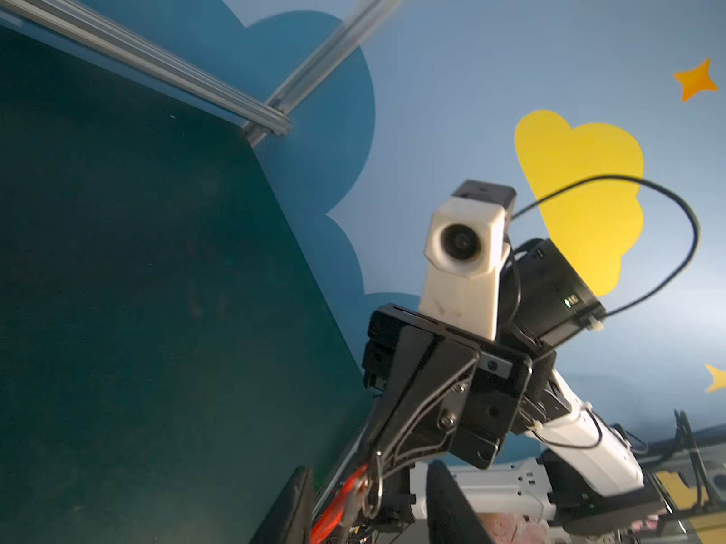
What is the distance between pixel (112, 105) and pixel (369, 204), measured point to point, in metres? 0.464
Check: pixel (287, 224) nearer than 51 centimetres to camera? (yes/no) No
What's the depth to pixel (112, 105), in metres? 0.487
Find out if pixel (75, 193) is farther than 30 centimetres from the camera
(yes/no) Yes
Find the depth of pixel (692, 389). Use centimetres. 55.4
